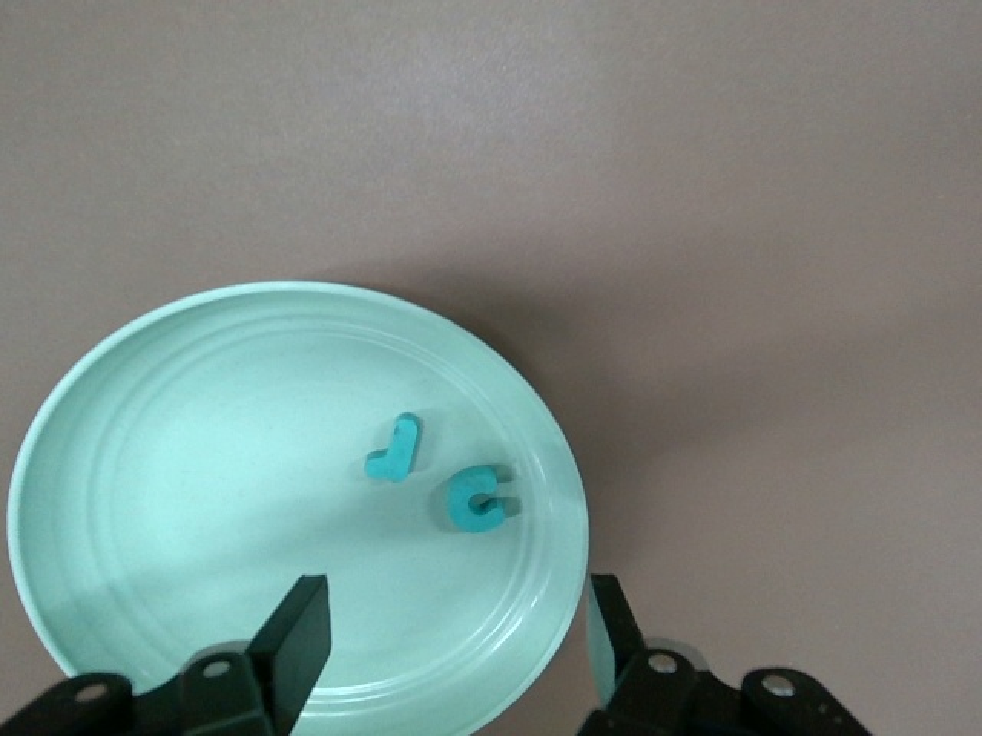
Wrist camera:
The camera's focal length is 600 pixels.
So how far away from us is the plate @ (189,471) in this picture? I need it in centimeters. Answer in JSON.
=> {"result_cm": 22}
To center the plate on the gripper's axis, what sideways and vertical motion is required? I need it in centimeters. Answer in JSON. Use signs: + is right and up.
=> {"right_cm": -10, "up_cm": 2}
